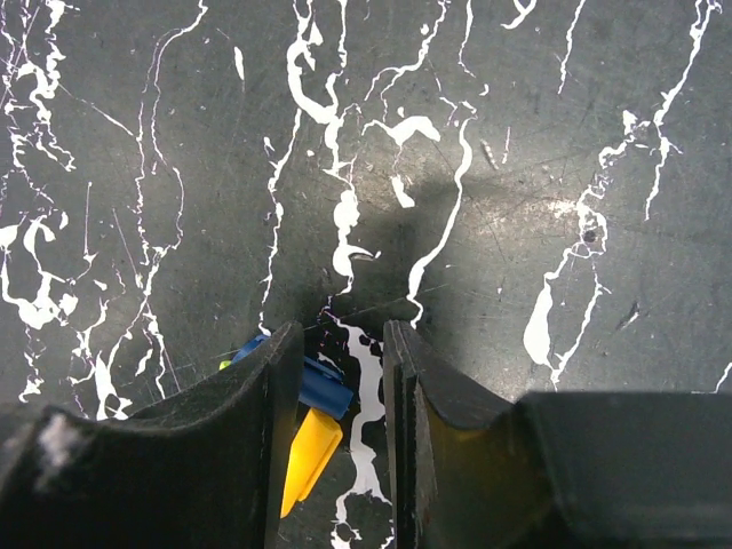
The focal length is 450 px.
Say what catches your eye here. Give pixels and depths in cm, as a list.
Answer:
- yellow cap (307, 458): 15.5 cm
- blue cap (328, 390): 15.3 cm

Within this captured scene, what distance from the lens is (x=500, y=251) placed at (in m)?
0.15

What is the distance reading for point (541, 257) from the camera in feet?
0.48

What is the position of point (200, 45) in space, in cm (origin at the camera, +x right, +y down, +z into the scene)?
(-5.5, -7.8, 14.8)

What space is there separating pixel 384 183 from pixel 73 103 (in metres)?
0.11

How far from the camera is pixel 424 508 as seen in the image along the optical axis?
2.79 inches

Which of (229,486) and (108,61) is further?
(108,61)

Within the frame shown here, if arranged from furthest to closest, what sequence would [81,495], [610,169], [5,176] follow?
1. [5,176]
2. [610,169]
3. [81,495]

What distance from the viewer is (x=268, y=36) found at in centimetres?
14.6

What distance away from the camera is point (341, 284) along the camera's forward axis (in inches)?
6.06

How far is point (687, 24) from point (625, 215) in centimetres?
5.8

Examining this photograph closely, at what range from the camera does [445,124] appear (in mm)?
144

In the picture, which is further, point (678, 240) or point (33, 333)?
point (33, 333)

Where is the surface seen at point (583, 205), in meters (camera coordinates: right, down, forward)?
(0.069, -0.023, 0.143)

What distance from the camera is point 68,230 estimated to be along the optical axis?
162 millimetres

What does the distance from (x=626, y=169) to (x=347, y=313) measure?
0.330 feet

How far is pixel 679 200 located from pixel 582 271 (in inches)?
1.43

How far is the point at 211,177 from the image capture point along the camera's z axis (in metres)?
0.15
